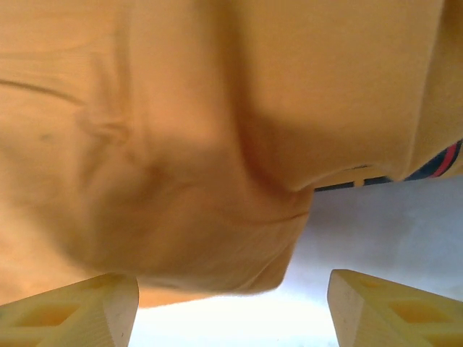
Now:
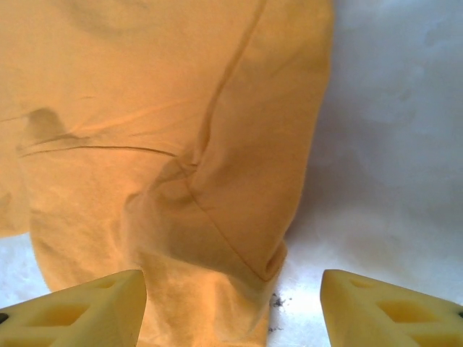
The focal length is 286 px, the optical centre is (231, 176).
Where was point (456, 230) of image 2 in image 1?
out of view
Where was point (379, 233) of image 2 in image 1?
out of view
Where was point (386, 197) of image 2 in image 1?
out of view
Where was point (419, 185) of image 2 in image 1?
out of view
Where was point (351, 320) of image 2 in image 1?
on the gripper
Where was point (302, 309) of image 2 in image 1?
out of view
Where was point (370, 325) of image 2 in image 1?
on the gripper
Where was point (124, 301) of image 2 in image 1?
on the gripper
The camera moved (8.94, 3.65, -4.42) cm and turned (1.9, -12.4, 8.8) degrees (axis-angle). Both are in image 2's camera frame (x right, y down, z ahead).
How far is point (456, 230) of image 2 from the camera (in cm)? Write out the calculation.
Same point in image 1: out of view, so can't triangulate
Depth by eye ≈ 11.0 cm
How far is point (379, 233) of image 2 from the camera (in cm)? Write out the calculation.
Same point in image 1: out of view, so can't triangulate
Depth by eye ≈ 12.2 cm
